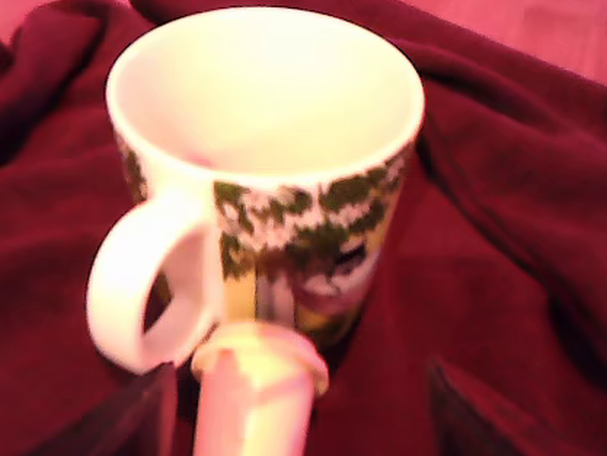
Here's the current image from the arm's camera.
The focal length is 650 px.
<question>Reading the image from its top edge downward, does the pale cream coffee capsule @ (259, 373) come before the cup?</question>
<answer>no</answer>
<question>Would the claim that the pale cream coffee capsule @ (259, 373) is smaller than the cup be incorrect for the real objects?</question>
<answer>no</answer>
